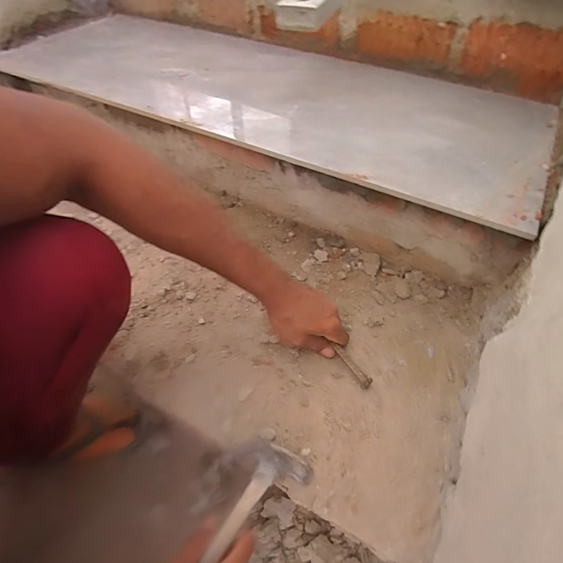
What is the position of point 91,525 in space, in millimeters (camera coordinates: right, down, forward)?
(-285, 371, 496)

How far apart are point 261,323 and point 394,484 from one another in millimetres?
285

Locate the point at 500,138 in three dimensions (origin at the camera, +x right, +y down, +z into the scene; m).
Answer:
(0.345, -0.223, 0.499)

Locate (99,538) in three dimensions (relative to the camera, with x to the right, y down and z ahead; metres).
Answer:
(-0.267, 0.383, 0.485)

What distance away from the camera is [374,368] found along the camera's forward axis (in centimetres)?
45.7

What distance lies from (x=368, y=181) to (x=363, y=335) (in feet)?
0.74

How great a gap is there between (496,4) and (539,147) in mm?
242

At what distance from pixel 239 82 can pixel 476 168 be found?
0.46 metres

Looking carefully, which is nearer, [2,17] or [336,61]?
[336,61]

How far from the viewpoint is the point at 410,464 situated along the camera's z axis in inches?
14.46

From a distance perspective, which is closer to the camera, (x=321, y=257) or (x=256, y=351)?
(x=256, y=351)

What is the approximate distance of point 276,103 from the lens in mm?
595

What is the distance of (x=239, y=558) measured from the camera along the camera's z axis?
0.32 metres

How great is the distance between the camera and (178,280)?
0.59 meters

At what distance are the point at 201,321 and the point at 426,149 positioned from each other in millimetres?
433

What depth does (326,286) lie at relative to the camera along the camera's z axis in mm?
557

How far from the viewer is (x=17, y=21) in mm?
791

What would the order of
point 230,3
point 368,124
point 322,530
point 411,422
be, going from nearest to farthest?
point 411,422
point 322,530
point 368,124
point 230,3

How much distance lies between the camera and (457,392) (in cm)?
42.0

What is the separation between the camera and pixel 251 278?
1.314 ft

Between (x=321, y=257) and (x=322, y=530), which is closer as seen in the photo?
(x=322, y=530)

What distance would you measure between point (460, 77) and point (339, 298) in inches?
18.92

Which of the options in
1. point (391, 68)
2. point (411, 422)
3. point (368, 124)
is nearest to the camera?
point (411, 422)
